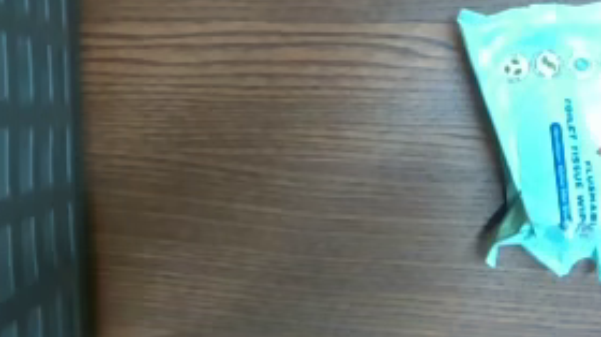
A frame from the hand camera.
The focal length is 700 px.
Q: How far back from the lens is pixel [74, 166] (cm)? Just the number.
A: 35.7
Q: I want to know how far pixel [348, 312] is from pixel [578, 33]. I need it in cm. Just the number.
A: 17.6
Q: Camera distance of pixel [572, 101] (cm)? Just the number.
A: 31.1
